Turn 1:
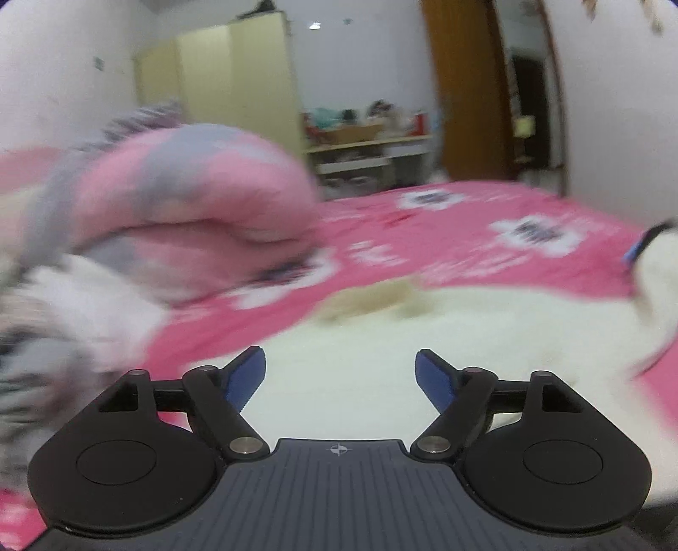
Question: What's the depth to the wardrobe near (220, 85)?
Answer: Around 160.6 cm

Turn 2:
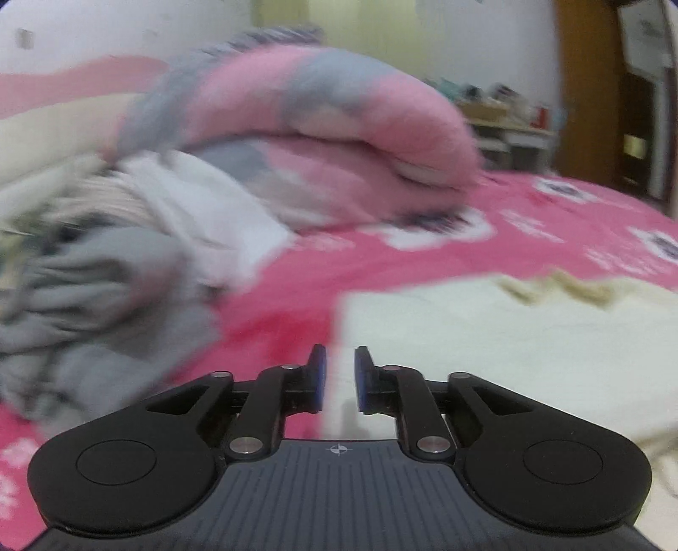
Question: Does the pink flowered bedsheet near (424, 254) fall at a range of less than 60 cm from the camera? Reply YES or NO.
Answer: YES

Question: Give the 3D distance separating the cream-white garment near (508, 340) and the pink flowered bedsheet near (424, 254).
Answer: Around 20.9 cm

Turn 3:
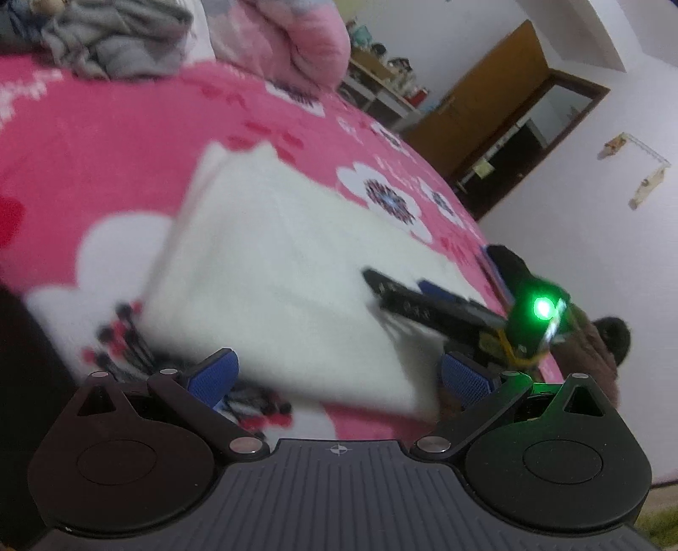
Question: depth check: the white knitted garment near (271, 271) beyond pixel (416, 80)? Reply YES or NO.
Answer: NO

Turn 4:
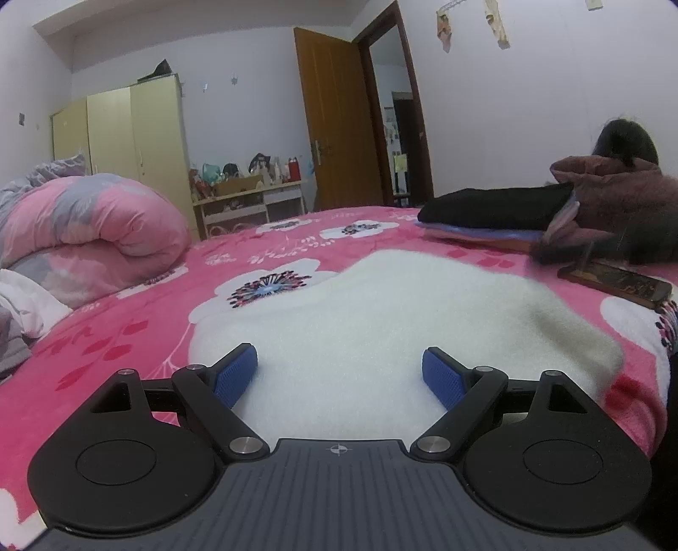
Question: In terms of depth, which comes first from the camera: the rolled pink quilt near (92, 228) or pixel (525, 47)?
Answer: The rolled pink quilt near (92, 228)

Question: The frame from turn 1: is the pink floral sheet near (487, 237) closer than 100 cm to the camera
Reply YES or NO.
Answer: YES

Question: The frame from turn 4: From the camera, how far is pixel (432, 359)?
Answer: Around 12.9 cm

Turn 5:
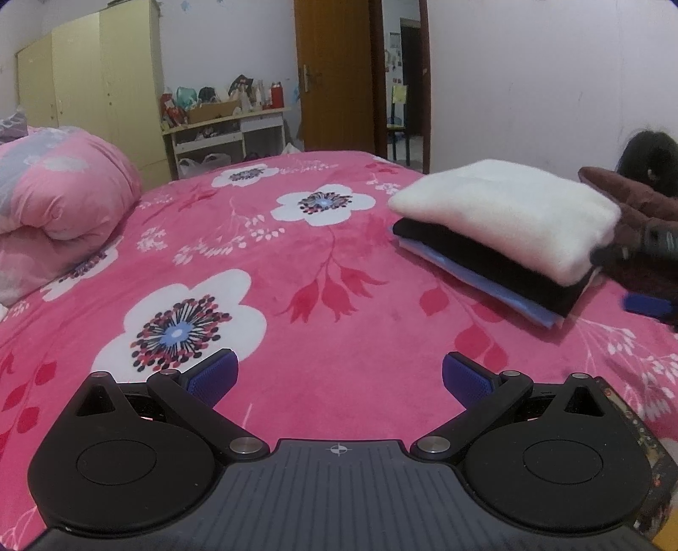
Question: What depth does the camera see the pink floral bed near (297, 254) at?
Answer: Around 51.2 cm

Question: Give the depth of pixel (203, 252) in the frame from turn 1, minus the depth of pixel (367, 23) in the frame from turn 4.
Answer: -160.8 cm

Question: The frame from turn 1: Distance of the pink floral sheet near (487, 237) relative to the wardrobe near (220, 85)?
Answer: Around 182.2 cm

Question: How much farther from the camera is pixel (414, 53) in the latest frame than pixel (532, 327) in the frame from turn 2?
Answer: 328.4 cm

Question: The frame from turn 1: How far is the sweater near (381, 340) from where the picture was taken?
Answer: Around 36.0 cm

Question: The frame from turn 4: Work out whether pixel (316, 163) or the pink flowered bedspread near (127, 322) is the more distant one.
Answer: Pixel (316, 163)

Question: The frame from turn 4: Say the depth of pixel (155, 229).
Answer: Around 69.8 cm

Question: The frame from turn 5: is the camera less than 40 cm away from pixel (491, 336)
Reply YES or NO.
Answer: YES

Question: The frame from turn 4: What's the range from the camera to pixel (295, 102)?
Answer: Around 244.0 cm

